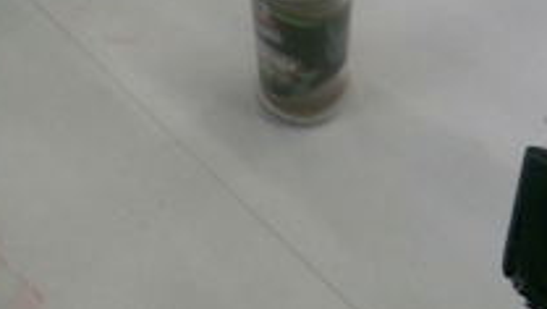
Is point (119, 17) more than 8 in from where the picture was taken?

Yes.

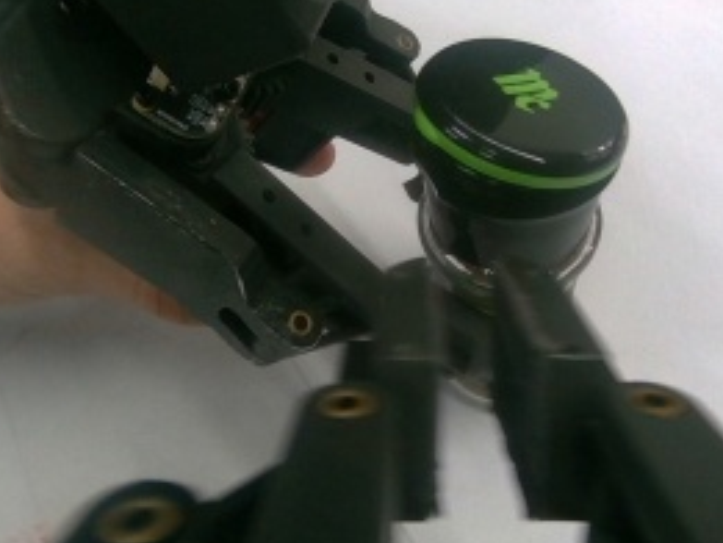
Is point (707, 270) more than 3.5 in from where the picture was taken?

Yes.

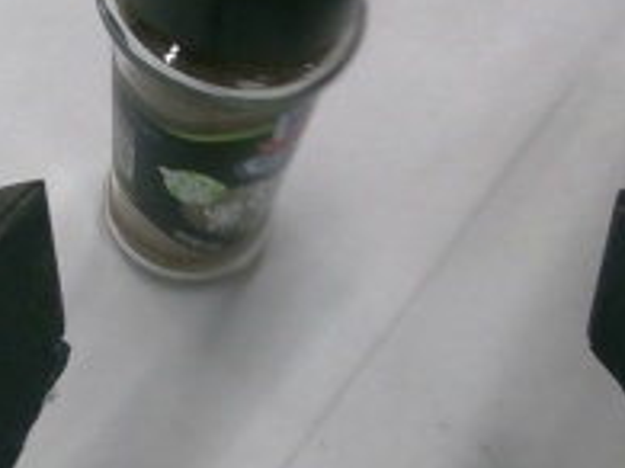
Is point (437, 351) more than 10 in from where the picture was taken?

No.

